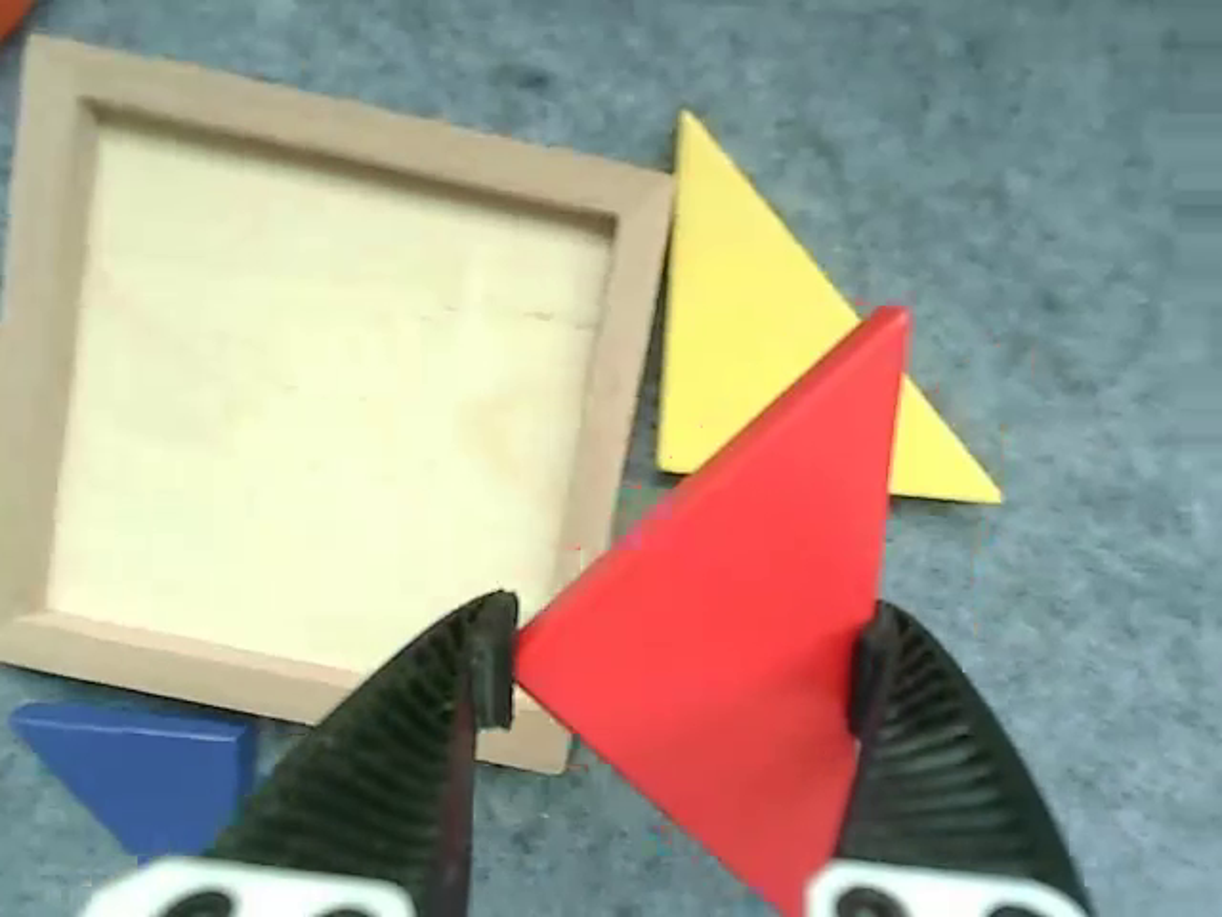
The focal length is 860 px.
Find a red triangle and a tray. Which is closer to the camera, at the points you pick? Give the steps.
Red triangle: at (745, 633), depth ≈ 11.7 cm
Tray: at (631, 365), depth ≈ 16.7 cm
Compare the depths: 11.7 < 16.7
Answer: red triangle
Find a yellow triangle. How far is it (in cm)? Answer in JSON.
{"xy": [736, 344], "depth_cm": 16.7}
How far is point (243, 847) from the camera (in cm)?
7.6
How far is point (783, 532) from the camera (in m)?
0.113
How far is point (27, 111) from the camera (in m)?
0.160
